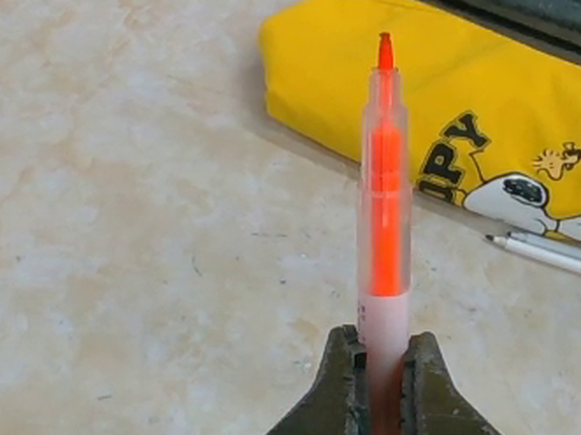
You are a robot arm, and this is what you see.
**Question:** distance camera the point at [387, 407]
[inches] A rough figure will do.
**Answer:** 4 inches.

**Question:** distance camera the point at [67, 151]
[inches] A rough figure will do.
**Answer:** 20 inches.

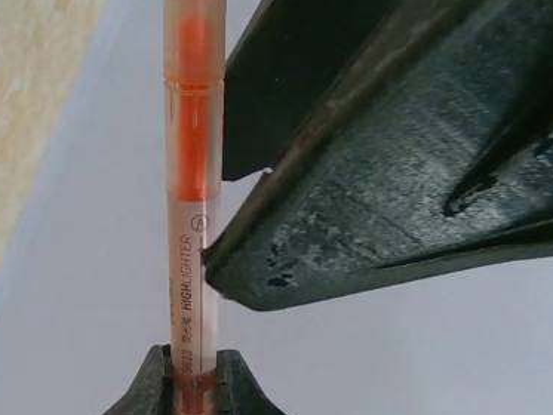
**Question:** distance camera the point at [458, 267]
[inches] A rough figure will do.
**Answer:** 4 inches.

**Question:** distance camera the point at [469, 267]
[inches] A rough figure will do.
**Answer:** 4 inches.

